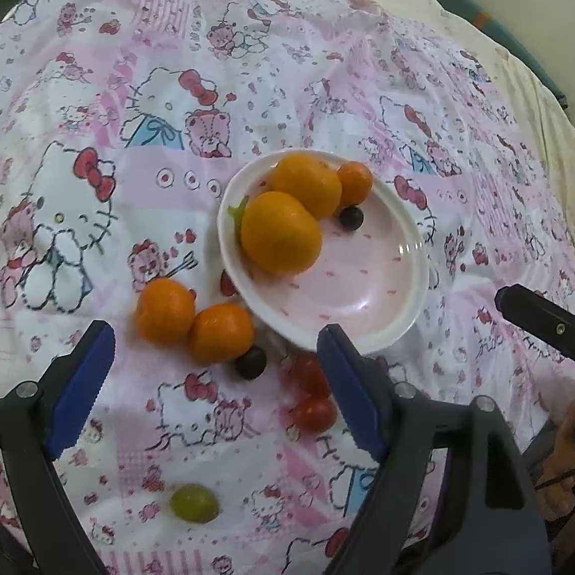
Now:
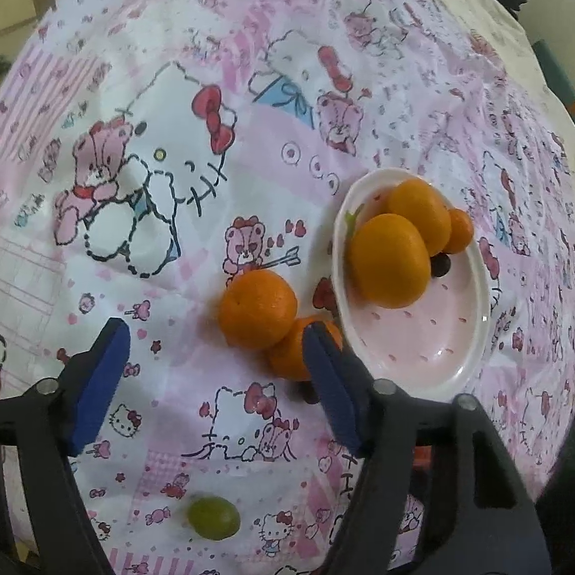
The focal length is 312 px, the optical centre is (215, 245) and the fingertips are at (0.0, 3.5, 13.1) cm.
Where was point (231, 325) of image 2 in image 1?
[148, 331]
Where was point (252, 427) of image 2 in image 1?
[201, 412]
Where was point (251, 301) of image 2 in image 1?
[152, 308]
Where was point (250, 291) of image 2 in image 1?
[151, 300]
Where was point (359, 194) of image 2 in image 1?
[238, 188]
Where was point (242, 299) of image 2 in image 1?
[144, 308]
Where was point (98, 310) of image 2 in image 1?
[45, 346]
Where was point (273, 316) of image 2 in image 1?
[174, 315]
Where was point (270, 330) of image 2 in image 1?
[173, 325]
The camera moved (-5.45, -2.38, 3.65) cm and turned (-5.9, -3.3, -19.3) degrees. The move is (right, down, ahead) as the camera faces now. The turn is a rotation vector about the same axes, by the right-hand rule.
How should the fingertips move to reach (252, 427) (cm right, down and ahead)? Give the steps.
In image 1: (201, 412)
Lens distortion: too large to triangulate
Depth: about 16.3 cm
Right of the camera: about 2.2 cm
Down from the camera: about 10.9 cm
Offset = (right, down, depth) - fingertips = (2.2, 10.9, 16.3) - (0.0, 3.5, 13.1) = (2.2, 7.4, 3.2) cm
Is that point where the fingertips would close? no
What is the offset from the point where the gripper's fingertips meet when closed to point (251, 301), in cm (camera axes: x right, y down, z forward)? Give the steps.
In image 1: (152, 308)
Lens distortion: small
With the camera's turn undone = (152, 308) rotated by (5.9, 3.3, 19.3) degrees = (159, 254)
Parallax in x = 159 - 251 = -92 px
Pixels from centre = 159 - 215 = -56 px
Depth = (focal length * move right - pixels from centre * move ahead) / parallax = (312 * (-5.45) - (-56) * 3.65) / (-92) = (-1700.4 - (-204.4)) / (-92) = -1496 / (-92) = 16.3 cm
Right of the camera = (x - centre x) * depth / focal length = (251 - 215) * 16.3 / 312 = 1.9 cm
Down from the camera = (y - centre y) * depth / focal length = (301 - 245) * 16.3 / 312 = 2.9 cm
Offset = (right, down, depth) - fingertips = (1.9, 2.9, 16.3) - (0.0, 3.5, 13.1) = (1.9, -0.6, 3.2) cm
Is that point where the fingertips would close? no
